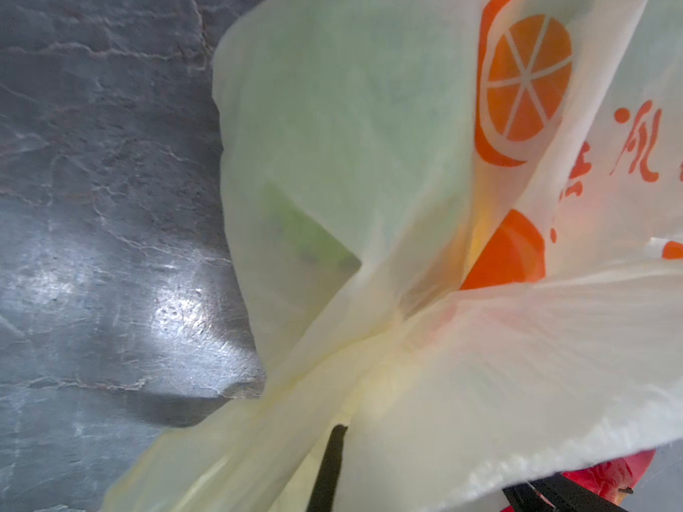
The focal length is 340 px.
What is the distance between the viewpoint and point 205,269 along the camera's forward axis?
0.431 ft

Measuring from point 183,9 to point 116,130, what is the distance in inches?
1.53

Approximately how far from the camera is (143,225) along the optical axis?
0.117 metres

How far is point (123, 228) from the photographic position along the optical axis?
0.115m

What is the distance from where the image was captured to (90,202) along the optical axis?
109 millimetres

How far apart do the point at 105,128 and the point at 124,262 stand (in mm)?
41

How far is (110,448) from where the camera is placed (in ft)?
0.472

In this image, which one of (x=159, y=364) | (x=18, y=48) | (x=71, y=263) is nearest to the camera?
(x=18, y=48)

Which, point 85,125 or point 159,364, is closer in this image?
point 85,125

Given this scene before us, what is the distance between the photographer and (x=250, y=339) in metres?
0.151

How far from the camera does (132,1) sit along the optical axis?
0.095m

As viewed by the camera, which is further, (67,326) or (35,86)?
(67,326)

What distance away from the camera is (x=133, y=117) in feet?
0.344

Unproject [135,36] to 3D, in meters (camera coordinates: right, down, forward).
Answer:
(-0.058, -0.058, 0.098)

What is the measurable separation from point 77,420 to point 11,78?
112 millimetres

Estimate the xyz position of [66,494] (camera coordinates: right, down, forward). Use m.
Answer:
(-0.113, 0.092, 0.144)

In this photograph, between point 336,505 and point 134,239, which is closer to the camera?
point 336,505

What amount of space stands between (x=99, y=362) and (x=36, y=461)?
0.147ft

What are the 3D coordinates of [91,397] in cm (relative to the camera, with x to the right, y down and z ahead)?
(-9.5, 5.0, 13.2)

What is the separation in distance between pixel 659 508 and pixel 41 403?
95.8cm

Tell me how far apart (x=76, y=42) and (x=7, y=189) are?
4.4 centimetres

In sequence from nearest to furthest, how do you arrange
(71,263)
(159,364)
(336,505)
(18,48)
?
(336,505)
(18,48)
(71,263)
(159,364)

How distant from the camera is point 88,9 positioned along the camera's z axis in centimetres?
9.2
